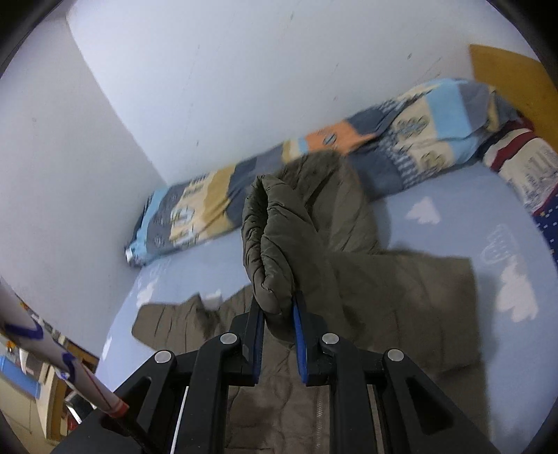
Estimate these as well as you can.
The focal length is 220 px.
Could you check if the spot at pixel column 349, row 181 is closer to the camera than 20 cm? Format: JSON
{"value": false}

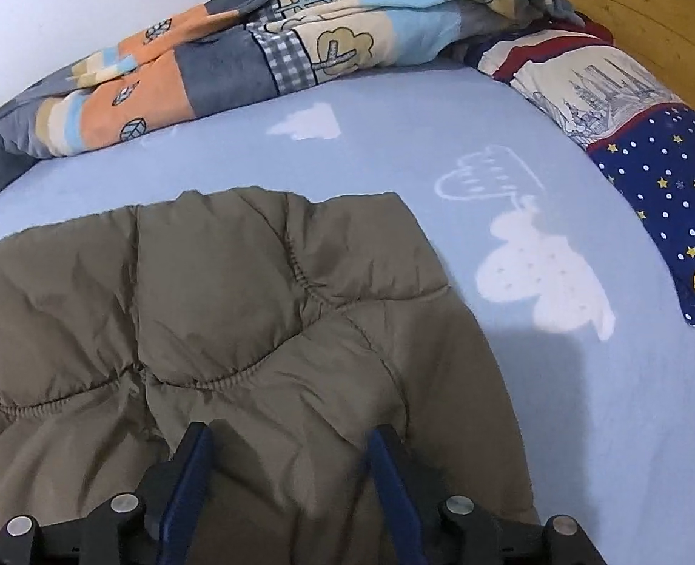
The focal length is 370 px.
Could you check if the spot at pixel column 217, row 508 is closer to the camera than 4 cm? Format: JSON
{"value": false}

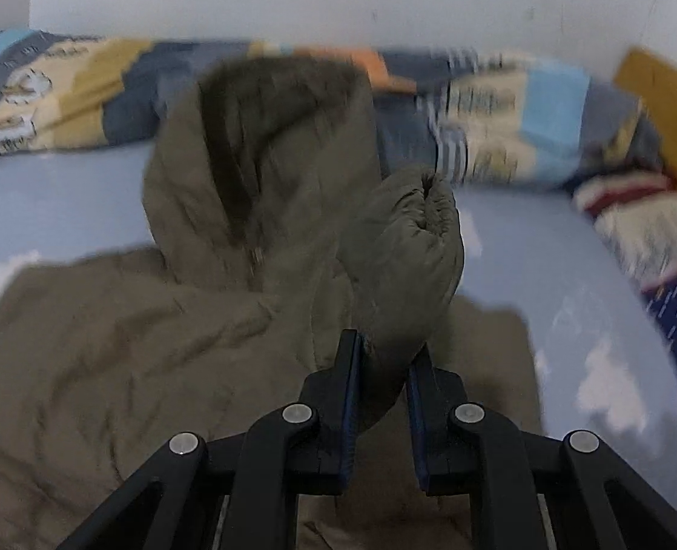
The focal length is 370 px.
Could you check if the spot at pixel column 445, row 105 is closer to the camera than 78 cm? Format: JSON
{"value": true}

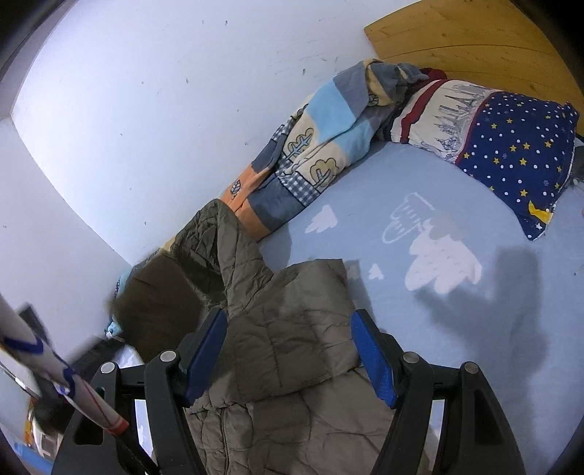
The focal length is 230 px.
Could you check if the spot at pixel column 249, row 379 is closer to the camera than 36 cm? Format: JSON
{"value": true}

